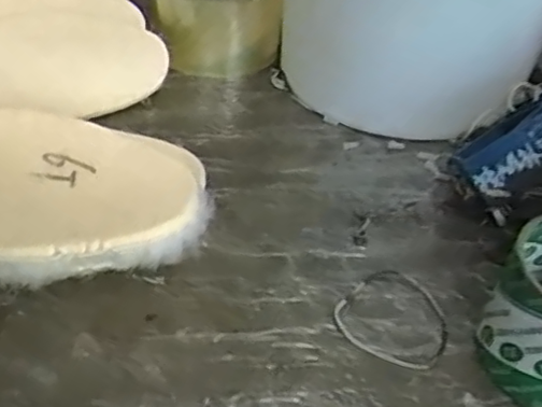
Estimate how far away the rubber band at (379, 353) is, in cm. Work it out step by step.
Edge pixels: (340, 299), (444, 351)
True size ~ 5.9 cm
Apparent size = sqrt((444 - 340)**2 + (351 - 299)**2) = 116 px
Focal length ~ 680 px
Distance = focal length * true size / apparent size = 680 * 5.9 / 116 = 34.6 cm
